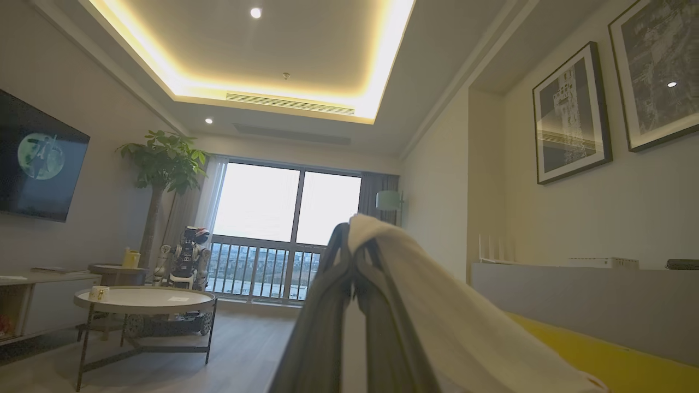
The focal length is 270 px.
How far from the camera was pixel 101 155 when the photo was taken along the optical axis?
7.325ft

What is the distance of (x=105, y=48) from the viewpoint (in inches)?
84.65

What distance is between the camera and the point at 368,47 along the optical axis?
2252 millimetres

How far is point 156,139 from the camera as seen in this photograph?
8.716 ft

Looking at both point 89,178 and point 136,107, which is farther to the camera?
point 136,107

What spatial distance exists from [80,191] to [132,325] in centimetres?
113.4

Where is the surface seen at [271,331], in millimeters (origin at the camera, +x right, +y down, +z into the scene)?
(-740, 1397, 2590)

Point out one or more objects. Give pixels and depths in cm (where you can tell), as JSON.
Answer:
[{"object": "cove light", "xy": [273, 88], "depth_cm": 283.2}, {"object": "window", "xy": [284, 202]}]

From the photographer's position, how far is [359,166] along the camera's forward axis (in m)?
3.509

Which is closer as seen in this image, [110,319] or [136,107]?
[110,319]

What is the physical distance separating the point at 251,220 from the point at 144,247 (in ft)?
3.798

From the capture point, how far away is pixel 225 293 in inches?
123.00

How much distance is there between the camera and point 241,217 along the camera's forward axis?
11.147ft

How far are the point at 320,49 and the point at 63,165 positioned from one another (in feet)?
7.109

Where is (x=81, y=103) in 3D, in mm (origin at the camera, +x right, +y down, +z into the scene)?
(-2117, -672, 2039)

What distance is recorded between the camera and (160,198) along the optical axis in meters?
2.710

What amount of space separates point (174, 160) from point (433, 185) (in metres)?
2.524
